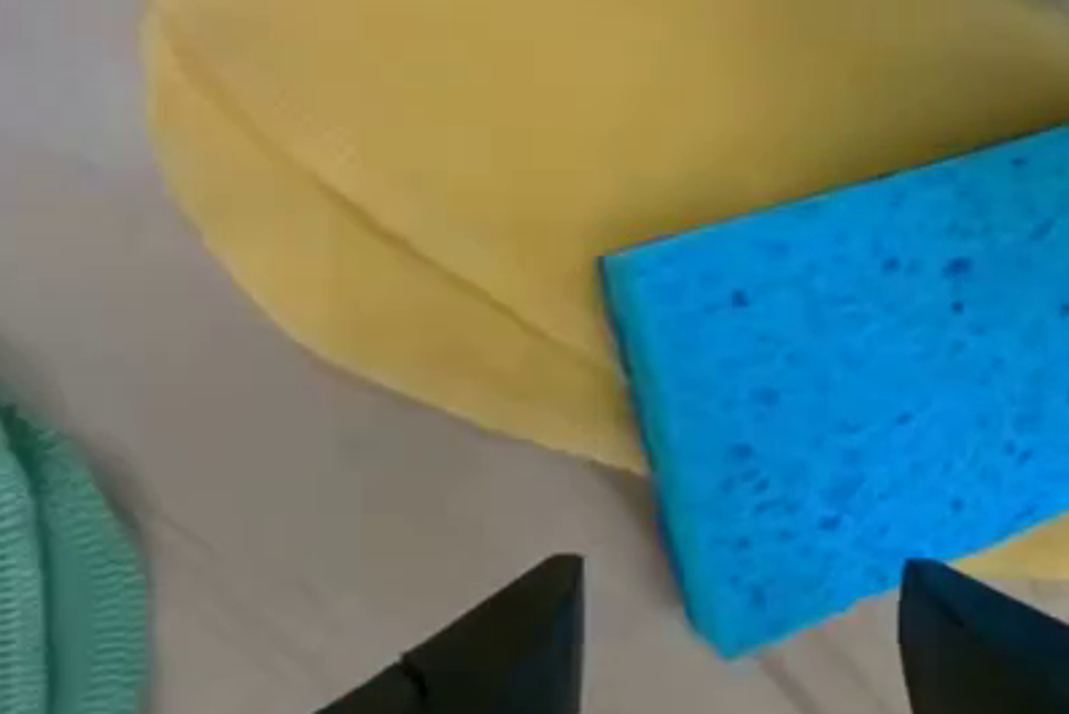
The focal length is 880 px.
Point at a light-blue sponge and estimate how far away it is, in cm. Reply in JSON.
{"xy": [933, 359], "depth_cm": 13.6}
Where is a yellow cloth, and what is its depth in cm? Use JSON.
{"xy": [475, 141], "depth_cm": 12.0}
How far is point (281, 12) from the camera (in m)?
0.109
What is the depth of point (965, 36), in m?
0.141
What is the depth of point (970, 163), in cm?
13.2
